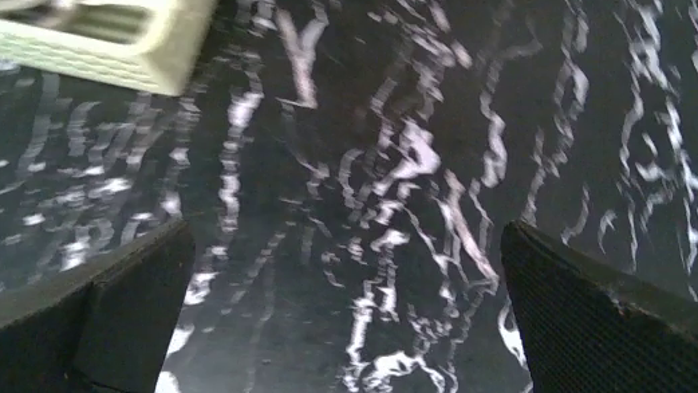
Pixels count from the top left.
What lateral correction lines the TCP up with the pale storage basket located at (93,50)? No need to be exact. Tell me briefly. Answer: Roughly 6 inches left.
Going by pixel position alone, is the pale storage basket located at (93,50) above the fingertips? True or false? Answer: True.
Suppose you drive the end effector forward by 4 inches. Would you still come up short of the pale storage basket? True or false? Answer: True.
